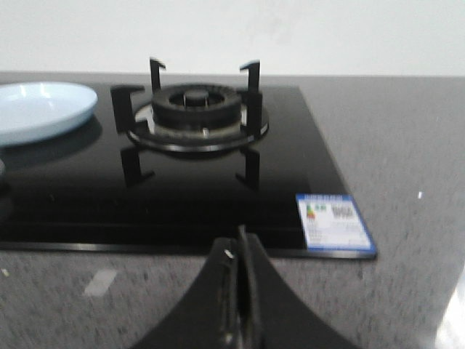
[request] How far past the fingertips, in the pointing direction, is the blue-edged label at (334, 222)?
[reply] 13.8 cm
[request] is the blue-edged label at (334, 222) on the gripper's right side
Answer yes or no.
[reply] yes
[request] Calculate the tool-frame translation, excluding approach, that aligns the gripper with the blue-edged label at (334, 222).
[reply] right 7.4 cm and down 6.2 cm
